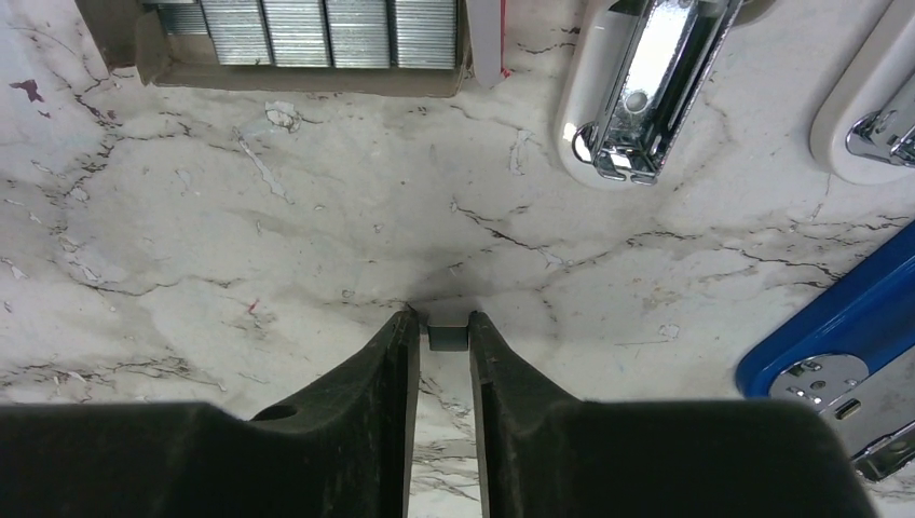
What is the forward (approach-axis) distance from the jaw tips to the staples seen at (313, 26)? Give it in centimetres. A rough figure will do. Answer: Roughly 2 cm ahead of the tips.
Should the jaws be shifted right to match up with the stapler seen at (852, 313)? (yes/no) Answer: yes
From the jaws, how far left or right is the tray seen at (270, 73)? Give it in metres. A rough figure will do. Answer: Best guess: 0.04 m to the left.
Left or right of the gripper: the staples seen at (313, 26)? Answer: Left.
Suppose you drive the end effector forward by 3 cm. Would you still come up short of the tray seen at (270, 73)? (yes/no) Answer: no
